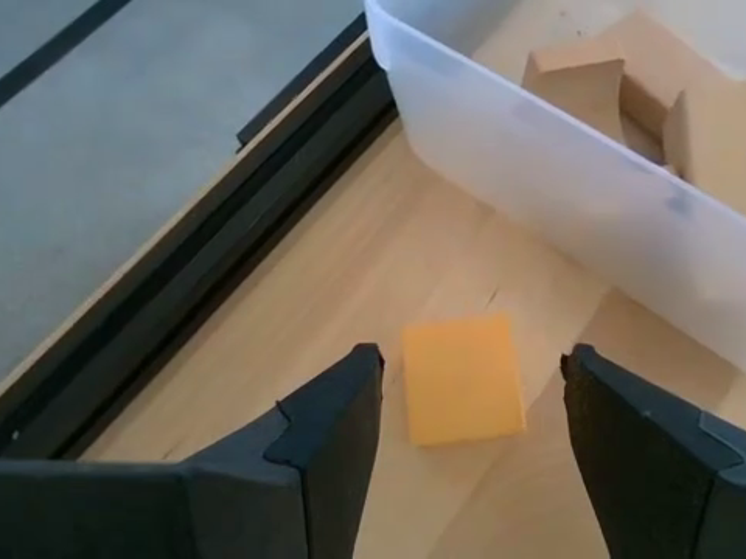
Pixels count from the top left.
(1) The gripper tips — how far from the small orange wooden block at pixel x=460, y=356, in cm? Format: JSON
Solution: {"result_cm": 3.0}
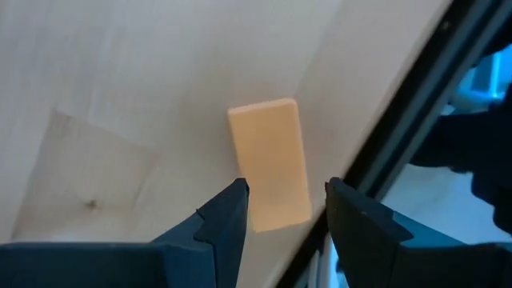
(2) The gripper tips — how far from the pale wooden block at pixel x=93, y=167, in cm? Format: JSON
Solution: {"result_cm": 9.5}
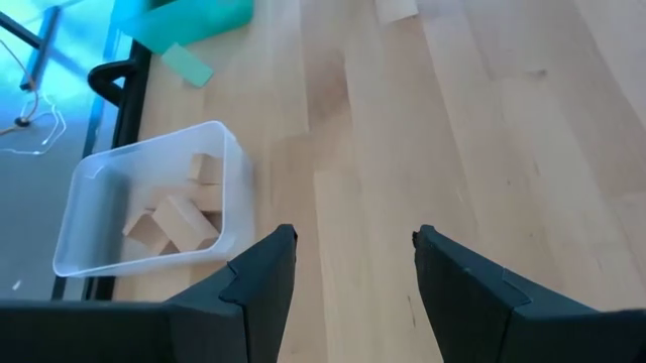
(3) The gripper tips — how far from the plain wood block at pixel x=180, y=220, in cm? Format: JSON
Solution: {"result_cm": 26.3}
